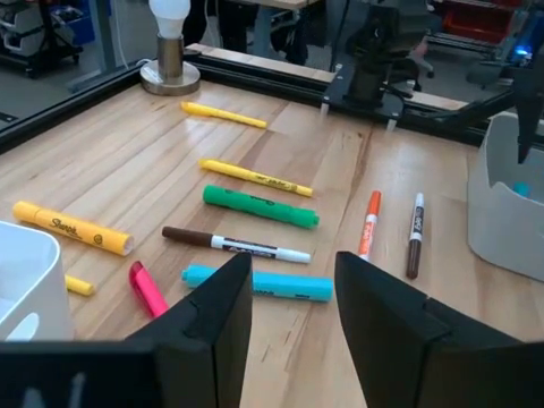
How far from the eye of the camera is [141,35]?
302.0 cm

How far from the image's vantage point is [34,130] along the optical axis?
0.46 metres

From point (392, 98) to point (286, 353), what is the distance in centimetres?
48.1

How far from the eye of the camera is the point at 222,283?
83mm

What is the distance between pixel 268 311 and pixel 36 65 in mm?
3160

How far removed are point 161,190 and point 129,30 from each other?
9.824 feet

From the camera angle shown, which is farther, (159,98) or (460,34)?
(460,34)

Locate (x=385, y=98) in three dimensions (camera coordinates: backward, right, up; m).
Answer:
(-0.605, 0.186, 0.173)

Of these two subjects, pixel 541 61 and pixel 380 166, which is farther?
pixel 380 166

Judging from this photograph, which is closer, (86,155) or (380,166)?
(86,155)

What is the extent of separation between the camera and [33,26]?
2561 millimetres

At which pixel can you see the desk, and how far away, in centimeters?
[125,170], 42.0 centimeters

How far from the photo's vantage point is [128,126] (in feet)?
1.65

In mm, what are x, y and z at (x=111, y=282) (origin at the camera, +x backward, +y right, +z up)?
(-297, -132, -65)

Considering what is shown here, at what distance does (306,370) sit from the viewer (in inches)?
10.21

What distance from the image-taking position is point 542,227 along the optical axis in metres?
0.32

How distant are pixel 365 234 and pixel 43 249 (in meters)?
0.28

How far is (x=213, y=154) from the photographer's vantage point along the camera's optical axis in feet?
1.53
